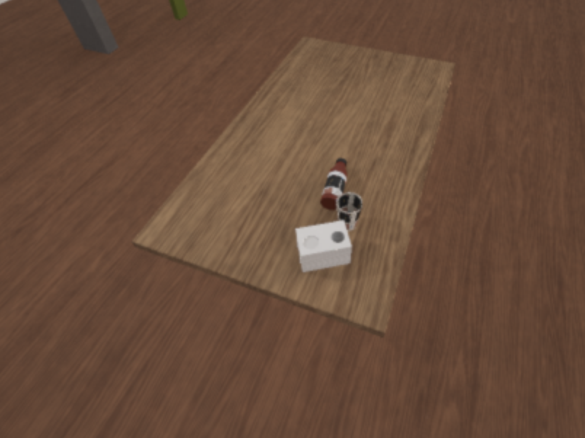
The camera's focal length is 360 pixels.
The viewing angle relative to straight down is 36°.
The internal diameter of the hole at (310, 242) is 1.4 in.
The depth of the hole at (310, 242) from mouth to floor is 0.2 in.
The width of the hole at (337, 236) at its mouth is 1.2 in.
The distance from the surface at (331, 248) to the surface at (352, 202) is 5.8 in.
